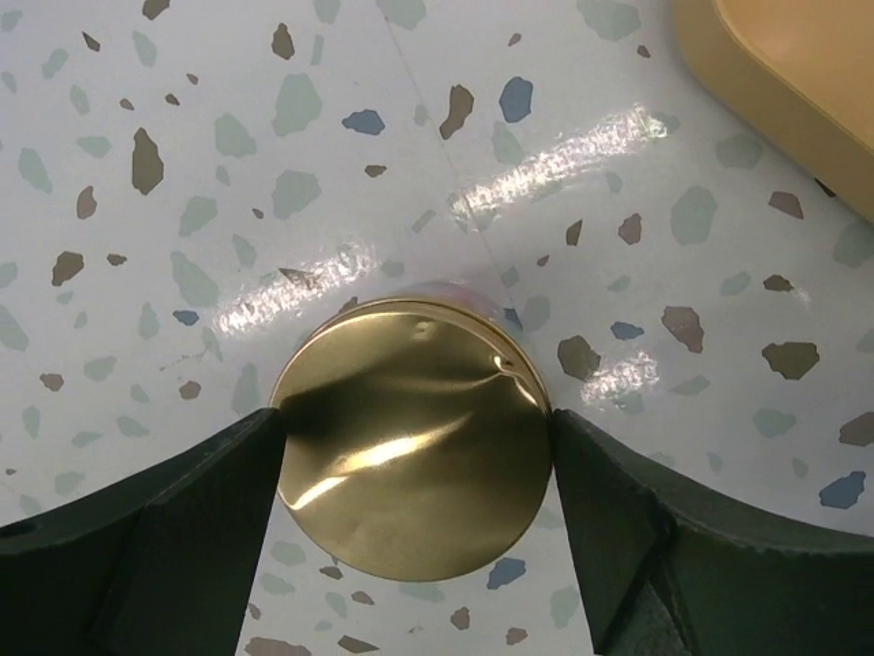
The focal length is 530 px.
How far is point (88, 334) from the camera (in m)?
0.228
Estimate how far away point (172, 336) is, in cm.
22.4
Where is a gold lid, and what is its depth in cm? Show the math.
Position in the image: (417, 468)
Edge pixels: (403, 300), (420, 579)
Span in the image = sqrt((420 - 403)**2 + (579 - 300)**2) = 280 px
True span ~ 8.2 cm
Depth = focal length * true span / span in the image = 530 * 8.2 / 280 = 15.5 cm
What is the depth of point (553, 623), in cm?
22.5
